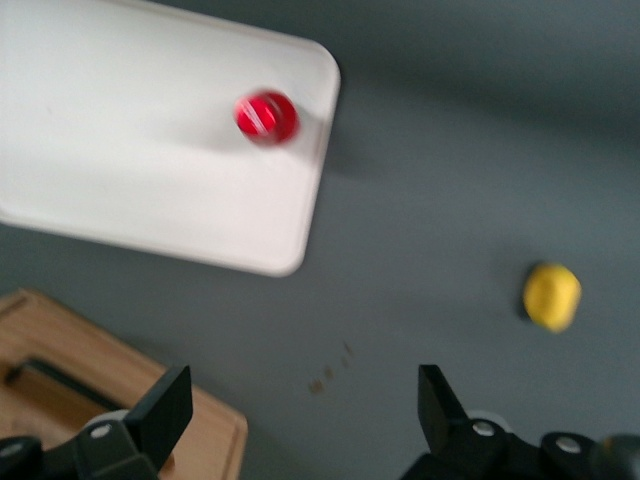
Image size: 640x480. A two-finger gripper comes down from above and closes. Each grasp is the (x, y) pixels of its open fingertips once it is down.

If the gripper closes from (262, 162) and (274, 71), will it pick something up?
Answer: Yes

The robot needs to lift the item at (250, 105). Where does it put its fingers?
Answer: [[256, 152], [280, 85]]

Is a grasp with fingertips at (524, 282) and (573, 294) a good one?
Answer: Yes

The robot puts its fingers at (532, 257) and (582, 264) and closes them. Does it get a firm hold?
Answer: No

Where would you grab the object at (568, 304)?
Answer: [[519, 285], [575, 303]]

